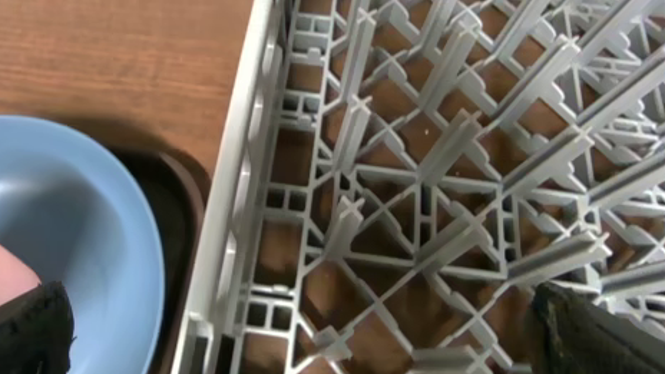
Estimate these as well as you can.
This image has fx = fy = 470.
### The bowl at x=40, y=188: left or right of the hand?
Left, I think.

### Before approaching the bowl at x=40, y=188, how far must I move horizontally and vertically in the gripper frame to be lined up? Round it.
Move the gripper 6 in left and 3 in down.

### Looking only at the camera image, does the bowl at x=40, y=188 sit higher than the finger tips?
Yes.

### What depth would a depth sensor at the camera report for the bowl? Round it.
It's 11 in away.

